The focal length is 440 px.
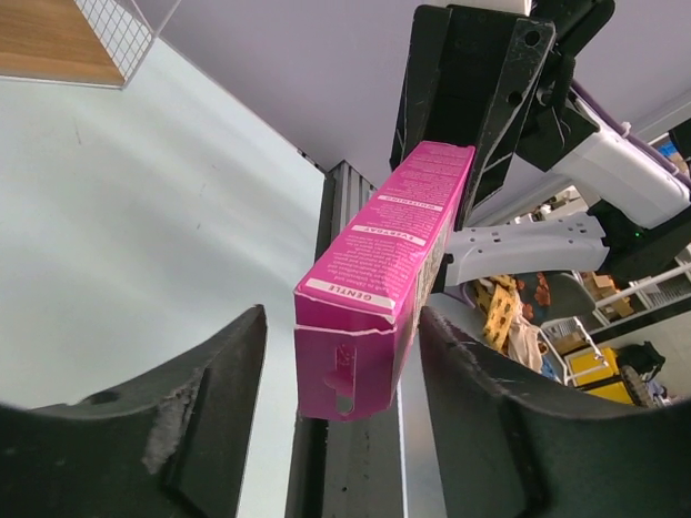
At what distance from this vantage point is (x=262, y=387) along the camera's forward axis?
1.407ft

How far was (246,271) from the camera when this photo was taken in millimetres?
492

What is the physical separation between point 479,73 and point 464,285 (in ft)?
2.272

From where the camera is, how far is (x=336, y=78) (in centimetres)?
69.9

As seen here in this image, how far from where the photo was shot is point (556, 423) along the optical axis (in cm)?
5.2

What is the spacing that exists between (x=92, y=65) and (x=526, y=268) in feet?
1.766

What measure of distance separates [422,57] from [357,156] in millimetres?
551

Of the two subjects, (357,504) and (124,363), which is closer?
(124,363)

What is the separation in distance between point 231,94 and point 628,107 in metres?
0.660

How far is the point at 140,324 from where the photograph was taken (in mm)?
368

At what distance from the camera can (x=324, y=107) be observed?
0.735 m

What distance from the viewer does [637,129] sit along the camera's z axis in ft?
2.398

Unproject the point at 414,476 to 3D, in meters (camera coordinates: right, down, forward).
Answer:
(0.085, 0.266, 0.522)

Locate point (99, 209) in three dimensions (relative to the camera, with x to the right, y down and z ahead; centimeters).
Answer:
(-22.5, -4.6, 39.4)

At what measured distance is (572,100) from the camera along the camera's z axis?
0.382 meters

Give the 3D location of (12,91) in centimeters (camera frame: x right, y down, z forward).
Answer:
(-30.0, -15.1, 39.0)

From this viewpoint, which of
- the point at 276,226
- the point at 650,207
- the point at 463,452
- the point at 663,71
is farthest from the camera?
the point at 663,71

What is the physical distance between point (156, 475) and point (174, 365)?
33 mm

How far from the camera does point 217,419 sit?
0.093 m

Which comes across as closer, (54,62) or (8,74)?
(8,74)

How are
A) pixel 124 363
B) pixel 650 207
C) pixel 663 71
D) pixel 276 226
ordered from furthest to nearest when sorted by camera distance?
pixel 663 71, pixel 276 226, pixel 650 207, pixel 124 363

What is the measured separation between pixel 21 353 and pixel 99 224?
5.22 inches
